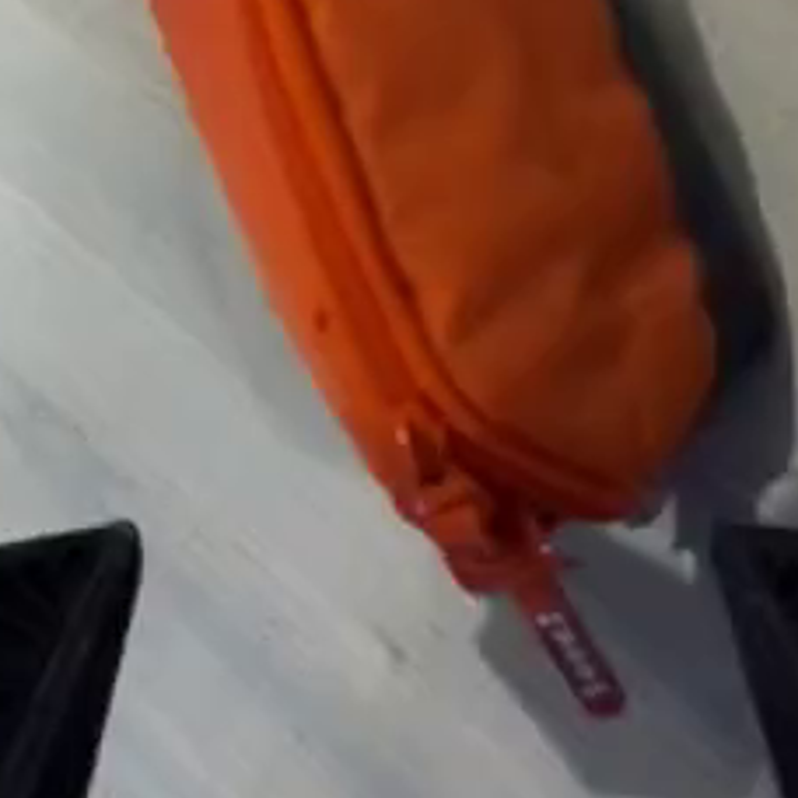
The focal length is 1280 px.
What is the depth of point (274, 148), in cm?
19.4
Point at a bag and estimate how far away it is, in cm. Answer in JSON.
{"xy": [421, 120], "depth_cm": 19.0}
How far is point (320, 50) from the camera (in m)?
0.188
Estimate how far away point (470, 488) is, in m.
0.194
